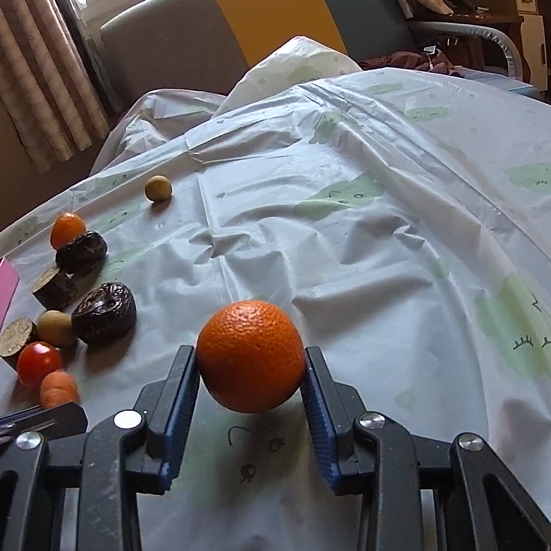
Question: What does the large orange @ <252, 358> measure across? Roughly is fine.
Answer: approx. 3 cm

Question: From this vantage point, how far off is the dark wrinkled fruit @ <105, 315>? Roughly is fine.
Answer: approx. 18 cm

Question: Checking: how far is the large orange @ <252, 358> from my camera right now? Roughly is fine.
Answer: approx. 10 cm

